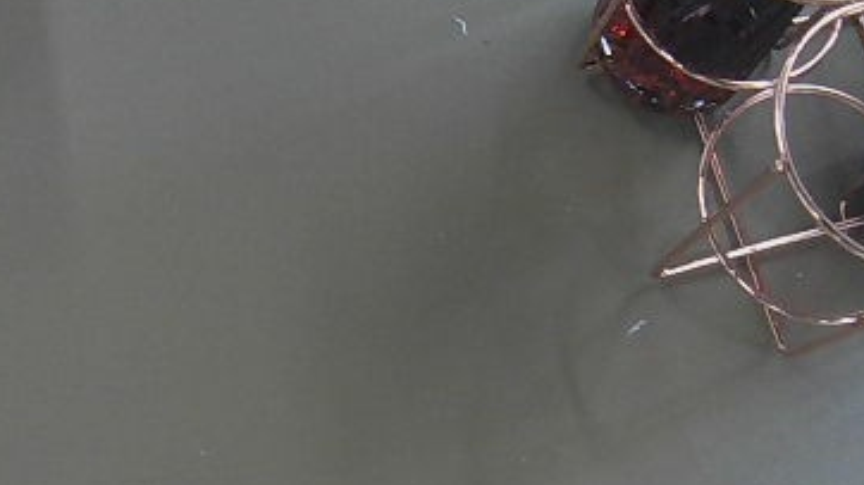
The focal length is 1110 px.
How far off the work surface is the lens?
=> about 39.5 cm
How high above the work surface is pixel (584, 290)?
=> about 0.0 cm
